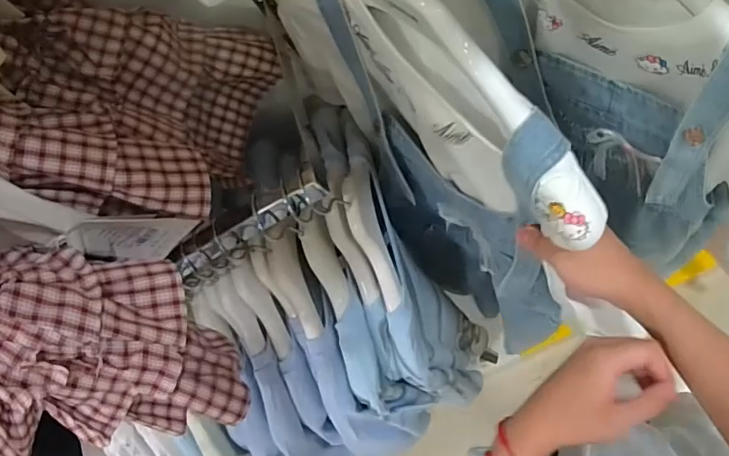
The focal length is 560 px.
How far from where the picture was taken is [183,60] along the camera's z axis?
0.472 m

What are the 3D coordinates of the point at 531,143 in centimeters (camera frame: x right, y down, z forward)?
(9.6, -5.1, 31.7)

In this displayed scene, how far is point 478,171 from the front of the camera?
0.423 meters

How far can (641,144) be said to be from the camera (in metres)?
0.439

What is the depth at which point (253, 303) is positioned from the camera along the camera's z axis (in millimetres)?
557

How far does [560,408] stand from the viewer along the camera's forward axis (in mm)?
350

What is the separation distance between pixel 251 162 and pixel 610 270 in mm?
461

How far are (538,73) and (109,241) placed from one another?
0.370 m

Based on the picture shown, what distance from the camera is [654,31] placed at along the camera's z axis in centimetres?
33.5

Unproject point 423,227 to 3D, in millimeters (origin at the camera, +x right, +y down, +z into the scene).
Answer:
(75, -1, 720)

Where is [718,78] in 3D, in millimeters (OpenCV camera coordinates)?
(227, -109, 308)

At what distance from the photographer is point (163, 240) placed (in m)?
0.457

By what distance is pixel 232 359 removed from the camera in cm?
42.1

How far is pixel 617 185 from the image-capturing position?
1.736ft
